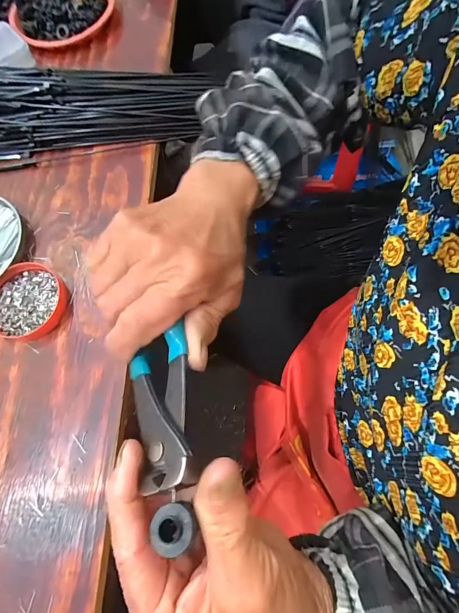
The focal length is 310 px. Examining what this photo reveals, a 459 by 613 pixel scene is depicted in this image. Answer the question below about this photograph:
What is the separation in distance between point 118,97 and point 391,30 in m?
0.310

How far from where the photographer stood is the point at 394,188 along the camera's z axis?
3.592ft

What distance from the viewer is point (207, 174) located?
0.217 m

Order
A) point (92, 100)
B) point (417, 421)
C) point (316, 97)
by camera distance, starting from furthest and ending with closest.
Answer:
1. point (92, 100)
2. point (316, 97)
3. point (417, 421)

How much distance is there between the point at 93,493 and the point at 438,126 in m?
0.372

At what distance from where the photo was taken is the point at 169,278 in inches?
6.56

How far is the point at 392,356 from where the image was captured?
0.214 metres

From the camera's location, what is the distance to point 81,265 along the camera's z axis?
1.107 ft

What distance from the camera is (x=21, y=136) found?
37.6cm

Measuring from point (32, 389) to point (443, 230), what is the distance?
0.357 m

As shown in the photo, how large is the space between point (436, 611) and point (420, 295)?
18.7 centimetres

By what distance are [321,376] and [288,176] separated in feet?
0.717

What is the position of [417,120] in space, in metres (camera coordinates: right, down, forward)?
(0.131, -0.129, 0.223)

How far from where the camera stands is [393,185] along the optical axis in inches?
43.08

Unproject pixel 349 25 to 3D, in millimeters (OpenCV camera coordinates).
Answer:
(86, -202, 229)

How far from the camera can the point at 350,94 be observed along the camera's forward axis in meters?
0.241

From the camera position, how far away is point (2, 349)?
1.027 ft

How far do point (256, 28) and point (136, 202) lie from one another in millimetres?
574

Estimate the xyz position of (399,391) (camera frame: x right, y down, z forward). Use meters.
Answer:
(0.114, 0.057, 0.213)

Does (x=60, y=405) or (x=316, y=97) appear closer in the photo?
(x=316, y=97)

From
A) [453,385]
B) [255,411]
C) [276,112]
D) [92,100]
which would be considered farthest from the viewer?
[255,411]

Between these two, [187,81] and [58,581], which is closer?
[58,581]

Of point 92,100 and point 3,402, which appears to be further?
point 92,100
